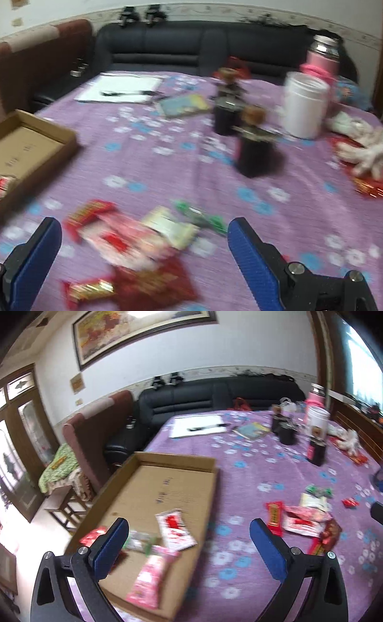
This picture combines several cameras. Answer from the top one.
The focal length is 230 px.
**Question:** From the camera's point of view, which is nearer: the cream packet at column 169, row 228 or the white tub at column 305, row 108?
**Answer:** The cream packet.

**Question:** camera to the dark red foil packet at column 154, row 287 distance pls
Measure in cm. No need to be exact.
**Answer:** 18 cm.

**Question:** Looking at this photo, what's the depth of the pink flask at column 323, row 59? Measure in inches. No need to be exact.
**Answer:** 16 in.

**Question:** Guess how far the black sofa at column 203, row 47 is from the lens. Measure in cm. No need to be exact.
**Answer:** 133 cm.

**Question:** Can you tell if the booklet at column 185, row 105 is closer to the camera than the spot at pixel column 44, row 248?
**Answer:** No.

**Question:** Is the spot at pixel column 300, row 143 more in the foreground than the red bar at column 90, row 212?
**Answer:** No.

